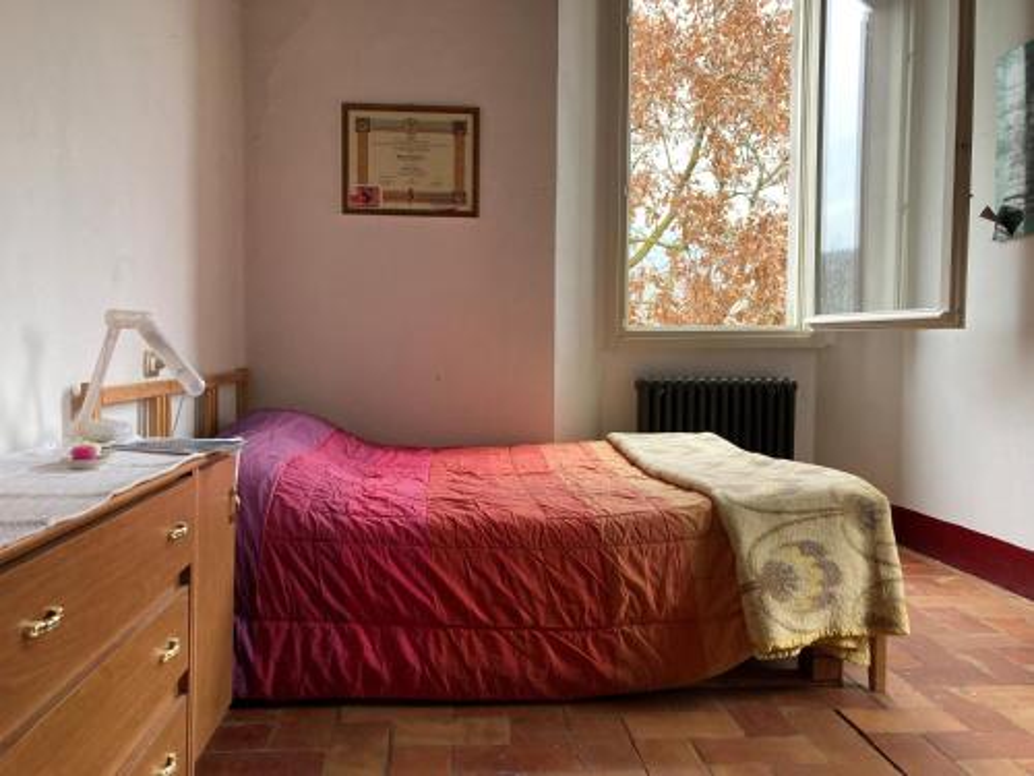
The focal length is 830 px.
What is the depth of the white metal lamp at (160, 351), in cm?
166.3
